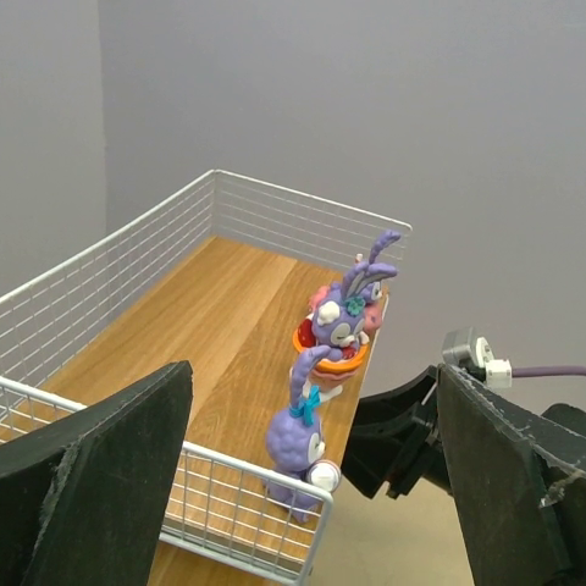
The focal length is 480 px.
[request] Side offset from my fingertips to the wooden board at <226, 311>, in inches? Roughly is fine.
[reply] 3 inches left
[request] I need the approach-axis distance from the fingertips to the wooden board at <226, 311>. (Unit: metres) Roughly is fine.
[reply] 0.17 metres
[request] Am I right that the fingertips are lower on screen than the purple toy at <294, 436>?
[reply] no
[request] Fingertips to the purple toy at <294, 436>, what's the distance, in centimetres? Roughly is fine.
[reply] 10 centimetres
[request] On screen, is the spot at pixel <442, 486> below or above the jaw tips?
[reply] below
